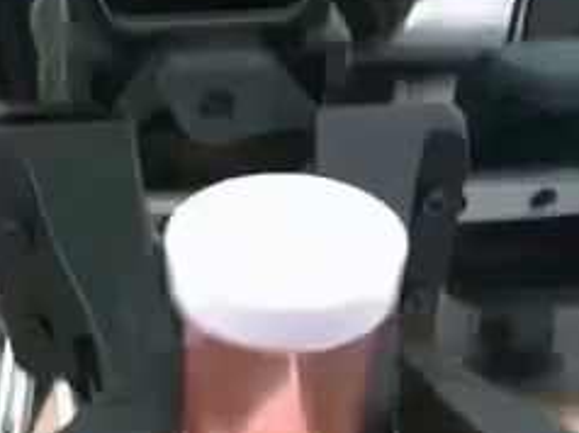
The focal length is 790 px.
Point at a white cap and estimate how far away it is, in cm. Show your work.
Pixel: (288, 246)
Endpoints: (169, 263), (402, 263)
Size in pixels = 402 - 169 = 233 px
True size ≈ 2.6 cm
Distance = focal length * true size / size in pixels = 790 * 2.6 / 233 = 8.8 cm
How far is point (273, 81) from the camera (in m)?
0.164
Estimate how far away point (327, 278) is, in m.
0.087
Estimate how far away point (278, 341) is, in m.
0.085
